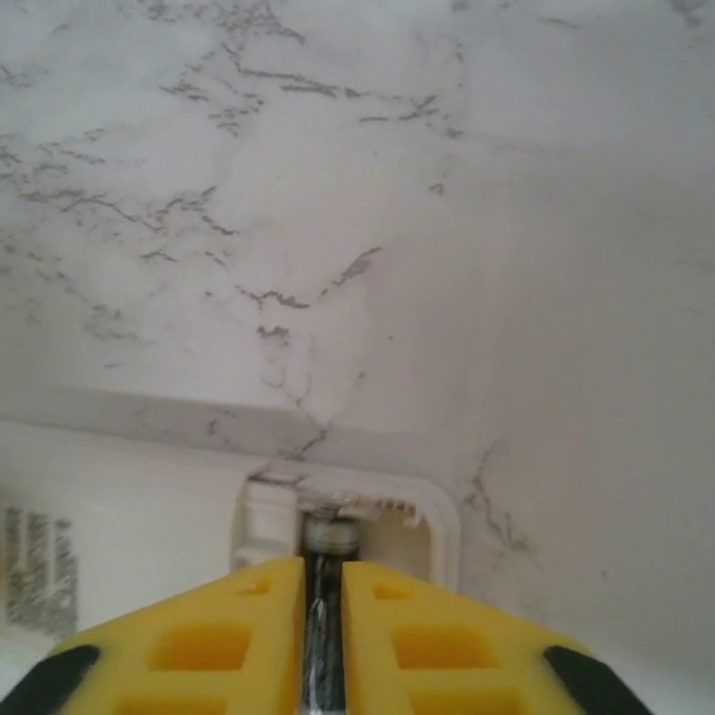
Horizontal direction the printed label must be moved in the image to align with the gripper: right.
In the image, the battery is, relative to the printed label, on the right.
